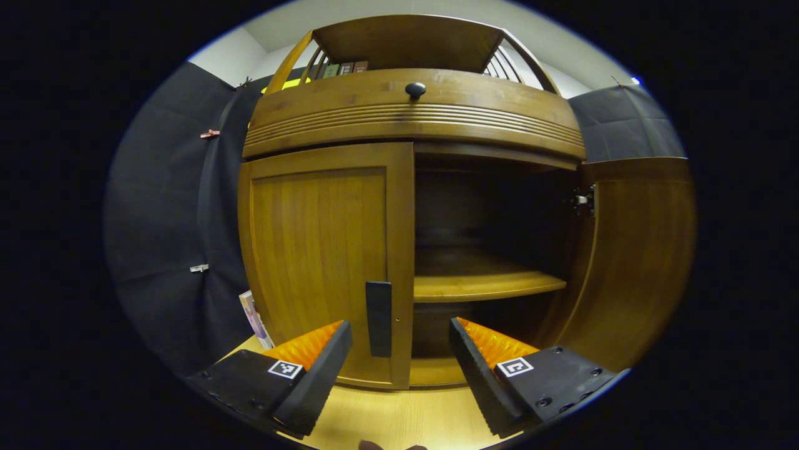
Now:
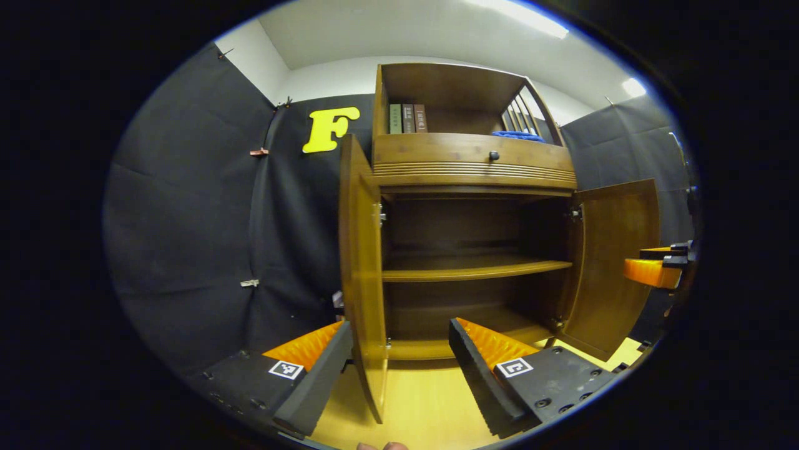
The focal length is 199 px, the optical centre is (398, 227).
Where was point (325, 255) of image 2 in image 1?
hidden
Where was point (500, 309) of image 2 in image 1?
hidden
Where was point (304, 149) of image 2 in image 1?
hidden
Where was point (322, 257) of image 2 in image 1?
hidden
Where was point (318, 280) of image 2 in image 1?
hidden
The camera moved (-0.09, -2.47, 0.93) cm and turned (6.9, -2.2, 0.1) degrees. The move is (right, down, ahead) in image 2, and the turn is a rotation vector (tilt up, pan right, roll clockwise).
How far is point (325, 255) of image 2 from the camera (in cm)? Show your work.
In image 1: hidden, so can't triangulate
Depth by eye ≈ 81.1 cm
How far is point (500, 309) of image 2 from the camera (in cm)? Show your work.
In image 1: hidden, so can't triangulate
Depth by eye ≈ 70.1 cm
